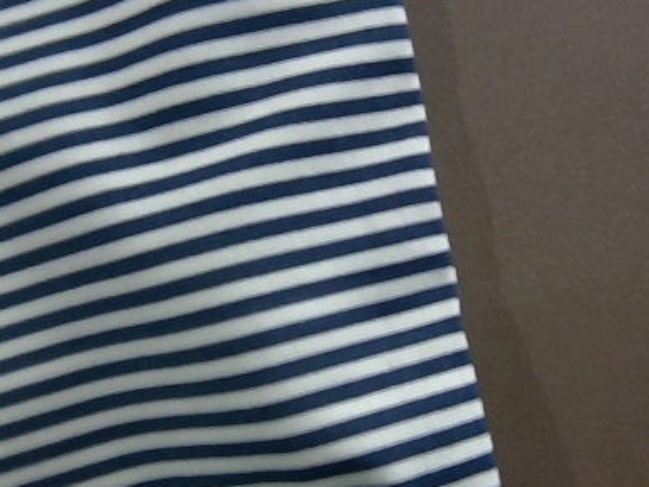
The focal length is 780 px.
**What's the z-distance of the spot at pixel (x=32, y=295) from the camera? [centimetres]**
15.5 centimeters

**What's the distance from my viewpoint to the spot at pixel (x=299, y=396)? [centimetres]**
13.5 centimeters

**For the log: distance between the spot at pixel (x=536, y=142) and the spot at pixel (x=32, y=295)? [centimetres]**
10.1 centimeters

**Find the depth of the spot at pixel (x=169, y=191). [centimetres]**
14.5 centimeters

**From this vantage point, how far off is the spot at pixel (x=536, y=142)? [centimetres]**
14.6 centimeters

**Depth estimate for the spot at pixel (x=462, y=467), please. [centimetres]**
13.2 centimeters

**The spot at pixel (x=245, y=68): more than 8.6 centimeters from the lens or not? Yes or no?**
yes

